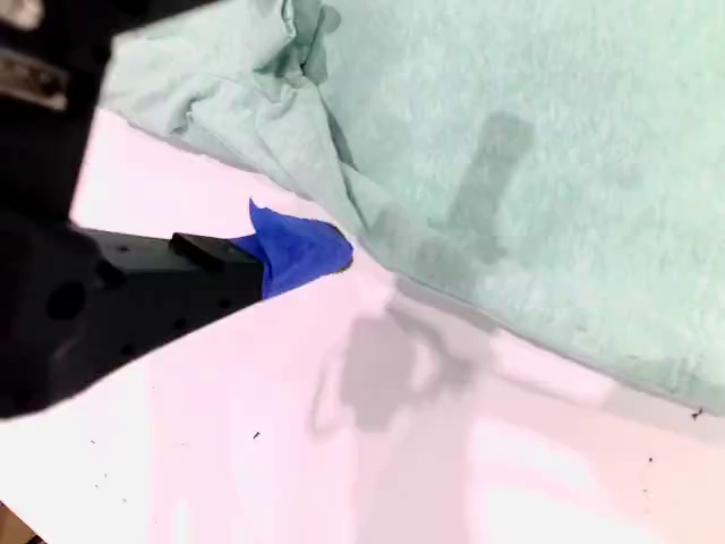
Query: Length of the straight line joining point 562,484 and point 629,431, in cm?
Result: 3 cm
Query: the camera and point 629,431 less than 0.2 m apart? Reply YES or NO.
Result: YES
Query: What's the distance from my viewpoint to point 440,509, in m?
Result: 0.16 m
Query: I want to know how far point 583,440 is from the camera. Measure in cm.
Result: 13 cm
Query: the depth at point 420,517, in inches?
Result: 6 in
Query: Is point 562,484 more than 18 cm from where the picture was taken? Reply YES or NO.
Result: NO
